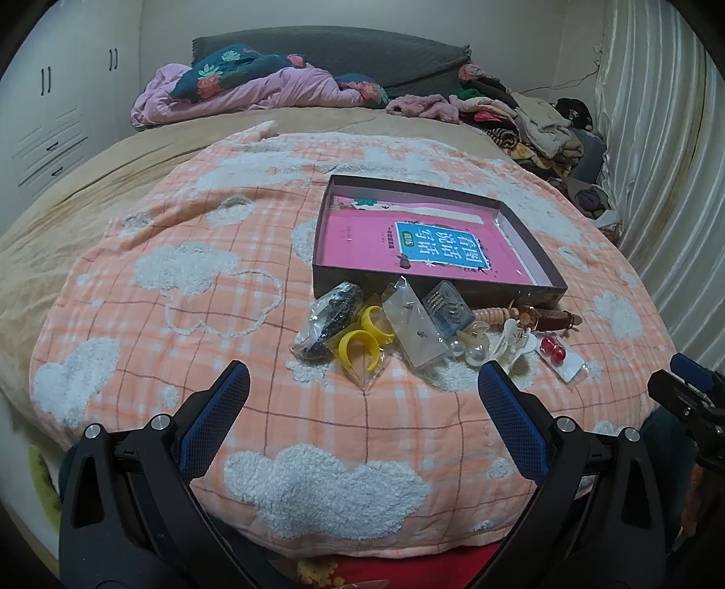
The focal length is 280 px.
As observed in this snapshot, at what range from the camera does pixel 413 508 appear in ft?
0.516

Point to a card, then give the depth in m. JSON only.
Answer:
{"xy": [555, 351], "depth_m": 0.242}

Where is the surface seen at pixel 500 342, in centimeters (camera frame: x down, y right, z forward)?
(5.1, 13.3, 24.2)

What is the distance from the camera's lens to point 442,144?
77.3cm

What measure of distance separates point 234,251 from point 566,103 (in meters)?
2.450

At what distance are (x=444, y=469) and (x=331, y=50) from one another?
7.446 ft

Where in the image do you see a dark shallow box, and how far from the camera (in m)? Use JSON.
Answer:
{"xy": [362, 277], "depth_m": 0.258}

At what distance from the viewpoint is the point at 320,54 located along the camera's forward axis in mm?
1463

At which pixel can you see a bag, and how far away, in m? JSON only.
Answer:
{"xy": [360, 347], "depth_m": 0.234}

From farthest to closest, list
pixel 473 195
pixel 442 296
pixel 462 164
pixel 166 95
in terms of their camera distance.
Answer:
pixel 166 95 → pixel 462 164 → pixel 473 195 → pixel 442 296

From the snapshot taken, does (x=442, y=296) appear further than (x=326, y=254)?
No

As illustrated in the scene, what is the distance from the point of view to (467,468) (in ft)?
0.573

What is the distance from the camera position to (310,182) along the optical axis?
458mm

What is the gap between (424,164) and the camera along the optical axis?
64.5 centimetres

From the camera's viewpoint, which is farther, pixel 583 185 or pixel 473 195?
pixel 583 185

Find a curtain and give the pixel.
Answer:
(657, 136)

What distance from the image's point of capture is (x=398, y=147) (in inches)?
28.48

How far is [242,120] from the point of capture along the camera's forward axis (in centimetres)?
96.4

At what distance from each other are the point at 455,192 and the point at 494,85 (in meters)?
1.856

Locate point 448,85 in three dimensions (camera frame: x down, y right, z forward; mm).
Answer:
(-1528, 650, 1615)

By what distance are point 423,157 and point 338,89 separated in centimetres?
100.2
